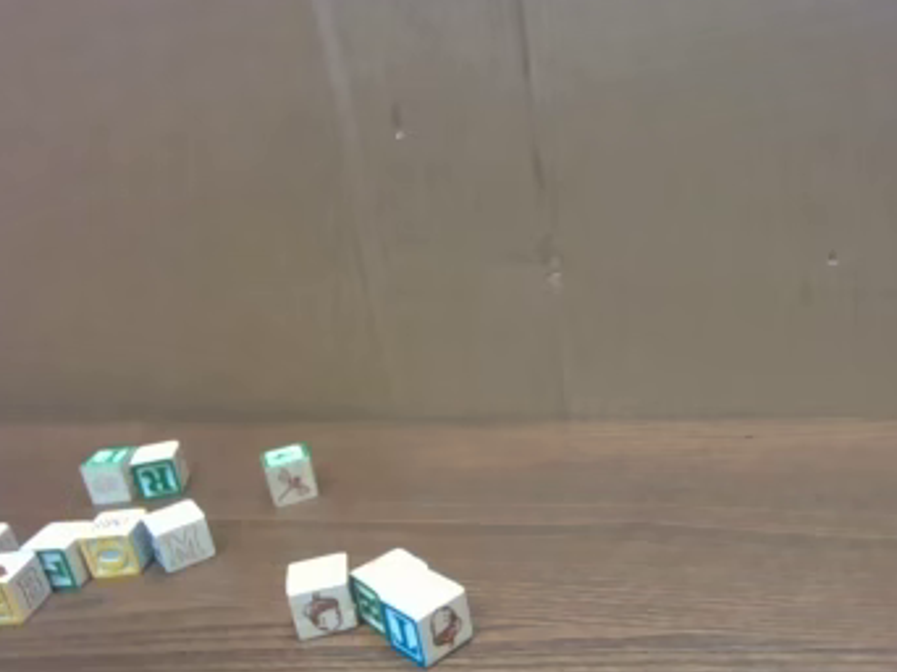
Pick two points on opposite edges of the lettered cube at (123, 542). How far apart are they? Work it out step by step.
Real span ~ 3.8 cm
Edges: (83, 548), (148, 539)
Apparent span = sqrt((148 - 83)**2 + (548 - 539)**2) = 66 px
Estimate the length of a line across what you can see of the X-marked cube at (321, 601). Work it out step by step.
Real span ~ 3.6 cm
Edges: (313, 561), (327, 630)
Apparent span = sqrt((327 - 313)**2 + (630 - 561)**2) = 70 px
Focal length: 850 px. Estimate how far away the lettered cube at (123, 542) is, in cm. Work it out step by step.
Distance = focal length * real span / apparent span = 850 * 3.8 / 66 = 48.9 cm
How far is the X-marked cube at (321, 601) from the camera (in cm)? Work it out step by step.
Distance = focal length * real span / apparent span = 850 * 3.6 / 70 = 43.7 cm
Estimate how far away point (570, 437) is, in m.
0.627
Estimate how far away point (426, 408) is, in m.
0.689
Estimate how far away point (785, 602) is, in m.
0.421
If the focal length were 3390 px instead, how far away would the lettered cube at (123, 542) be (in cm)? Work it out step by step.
Distance = focal length * real span / apparent span = 3390 * 3.8 / 66 = 195.2 cm
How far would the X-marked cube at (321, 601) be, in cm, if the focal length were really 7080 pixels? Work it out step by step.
Distance = focal length * real span / apparent span = 7080 * 3.6 / 70 = 364.1 cm
